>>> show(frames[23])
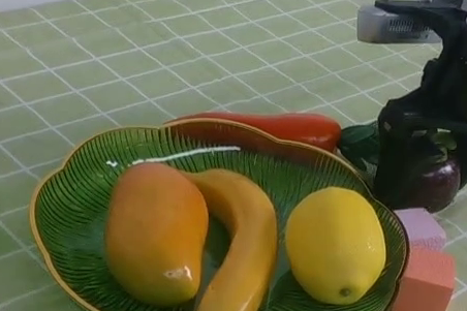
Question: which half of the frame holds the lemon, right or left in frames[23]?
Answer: right

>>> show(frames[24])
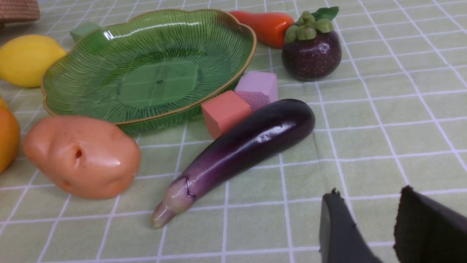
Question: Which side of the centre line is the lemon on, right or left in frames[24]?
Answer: left

